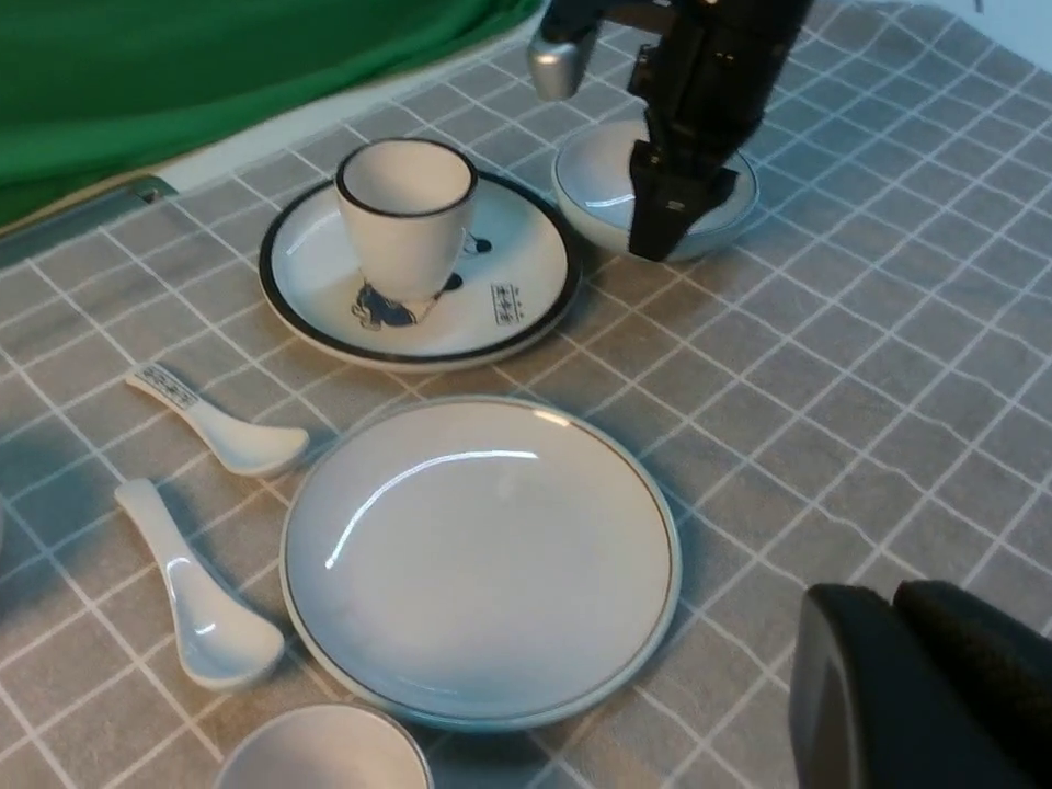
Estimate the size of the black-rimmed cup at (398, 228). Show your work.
True size ≈ 9.1 cm
Edges: (387, 299), (413, 138)
Size in pixels = √((413 - 387)² + (299 - 138)²) = 163 px
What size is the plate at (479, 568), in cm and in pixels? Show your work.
True size ≈ 18.1 cm
Edges: (279, 564), (681, 564)
Size in pixels = 681 - 279 = 402 px
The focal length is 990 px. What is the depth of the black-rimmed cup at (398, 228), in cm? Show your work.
Distance = focal length × true size / size in pixels = 990 × 9.1 / 163 = 55.3 cm
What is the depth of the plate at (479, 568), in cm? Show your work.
Distance = focal length × true size / size in pixels = 990 × 18.1 / 402 = 44.6 cm
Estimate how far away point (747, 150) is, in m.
0.716
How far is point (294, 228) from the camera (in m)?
0.602
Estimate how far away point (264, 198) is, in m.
0.652
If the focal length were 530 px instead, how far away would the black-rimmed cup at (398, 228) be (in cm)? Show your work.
Distance = focal length × true size / size in pixels = 530 × 9.1 / 163 = 29.6 cm
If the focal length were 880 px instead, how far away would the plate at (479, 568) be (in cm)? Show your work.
Distance = focal length × true size / size in pixels = 880 × 18.1 / 402 = 39.6 cm
